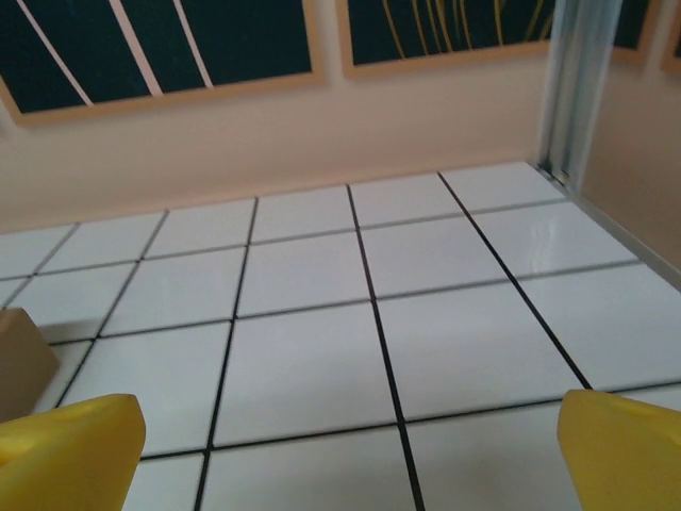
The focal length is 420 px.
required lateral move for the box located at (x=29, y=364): left
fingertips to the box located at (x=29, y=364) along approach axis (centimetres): 12.8
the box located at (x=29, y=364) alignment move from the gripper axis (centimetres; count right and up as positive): -19.1, -9.7
